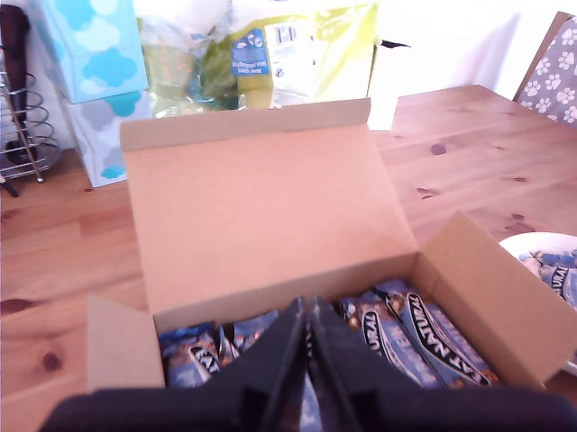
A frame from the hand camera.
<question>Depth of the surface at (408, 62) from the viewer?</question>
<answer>about 848 millimetres</answer>
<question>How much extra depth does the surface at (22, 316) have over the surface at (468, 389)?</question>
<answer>about 358 millimetres</answer>
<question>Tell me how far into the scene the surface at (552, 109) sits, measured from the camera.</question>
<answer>about 875 millimetres</answer>
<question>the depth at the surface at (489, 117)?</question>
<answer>about 819 millimetres</answer>
